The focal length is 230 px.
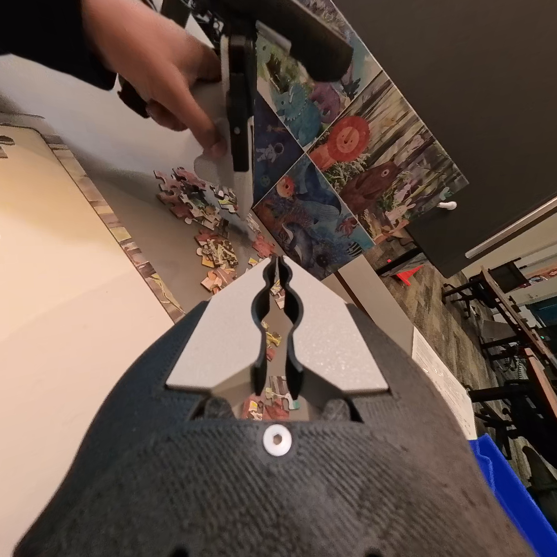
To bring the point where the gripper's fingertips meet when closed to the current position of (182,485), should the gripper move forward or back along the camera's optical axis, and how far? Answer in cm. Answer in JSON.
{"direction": "back", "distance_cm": 10.9}

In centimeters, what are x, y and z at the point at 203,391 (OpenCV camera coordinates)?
(-2.0, 3.0, 6.3)

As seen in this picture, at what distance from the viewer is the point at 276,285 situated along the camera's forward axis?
307mm

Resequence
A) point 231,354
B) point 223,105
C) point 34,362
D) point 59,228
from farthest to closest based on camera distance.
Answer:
point 223,105, point 59,228, point 34,362, point 231,354

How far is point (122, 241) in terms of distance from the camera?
207 mm

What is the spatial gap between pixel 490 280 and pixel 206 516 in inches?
182.75

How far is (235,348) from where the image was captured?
0.246ft

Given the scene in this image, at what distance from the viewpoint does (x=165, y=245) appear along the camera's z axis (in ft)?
0.765

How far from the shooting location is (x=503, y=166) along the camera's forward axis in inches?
10.83

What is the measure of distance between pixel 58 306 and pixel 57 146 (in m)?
0.156

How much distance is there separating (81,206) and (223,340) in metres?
0.209

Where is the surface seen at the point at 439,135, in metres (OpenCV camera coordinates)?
(0.195, -0.173, 0.282)

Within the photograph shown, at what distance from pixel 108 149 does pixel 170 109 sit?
0.334ft

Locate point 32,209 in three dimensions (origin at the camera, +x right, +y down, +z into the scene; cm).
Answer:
(-18.5, -5.2, 17.5)

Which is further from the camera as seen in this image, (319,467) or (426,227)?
(426,227)

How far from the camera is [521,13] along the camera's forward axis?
246 millimetres

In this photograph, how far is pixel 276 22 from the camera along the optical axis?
175mm

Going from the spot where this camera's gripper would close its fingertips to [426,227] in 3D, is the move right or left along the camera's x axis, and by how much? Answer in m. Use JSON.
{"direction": "right", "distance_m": 0.194}

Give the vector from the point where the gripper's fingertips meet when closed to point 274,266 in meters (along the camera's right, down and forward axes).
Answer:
(-0.002, 0.008, -0.029)

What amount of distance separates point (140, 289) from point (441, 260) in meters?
0.353

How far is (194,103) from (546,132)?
0.373m

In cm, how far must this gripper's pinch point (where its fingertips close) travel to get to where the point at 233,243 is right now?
15.7

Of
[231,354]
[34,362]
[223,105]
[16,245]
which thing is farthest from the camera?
[223,105]

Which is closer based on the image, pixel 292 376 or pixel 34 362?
pixel 292 376

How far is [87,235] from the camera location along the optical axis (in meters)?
0.191

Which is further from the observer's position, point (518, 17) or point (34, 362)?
point (518, 17)

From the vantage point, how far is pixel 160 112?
21.2 cm
